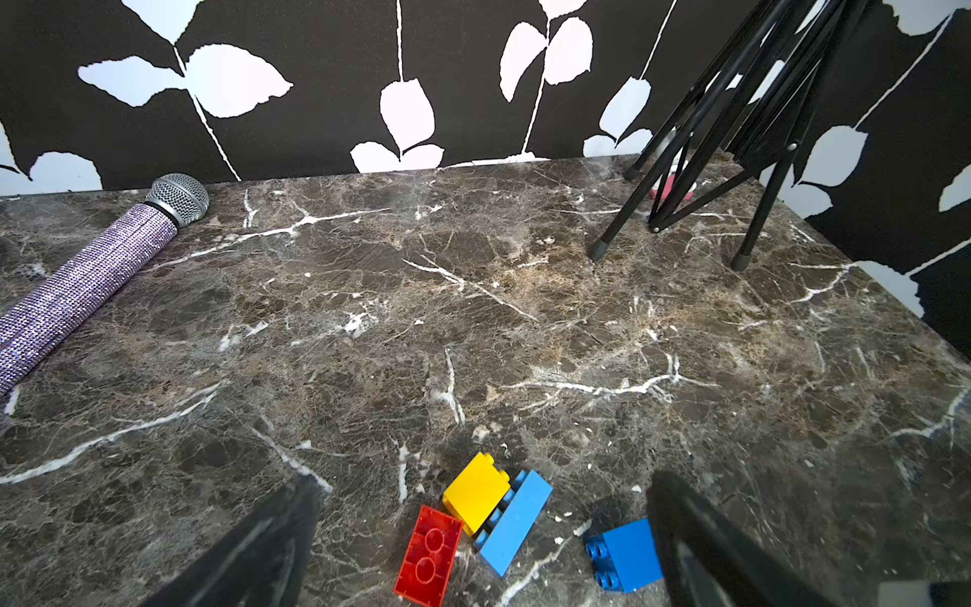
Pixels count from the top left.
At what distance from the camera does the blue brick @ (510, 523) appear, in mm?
Approximately 234 millimetres.
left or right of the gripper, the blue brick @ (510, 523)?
Should be right.
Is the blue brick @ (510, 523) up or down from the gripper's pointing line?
It's down.
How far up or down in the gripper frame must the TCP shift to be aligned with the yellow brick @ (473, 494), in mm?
It's 139 millimetres down.
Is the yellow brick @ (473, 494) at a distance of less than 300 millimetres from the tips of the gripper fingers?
Yes
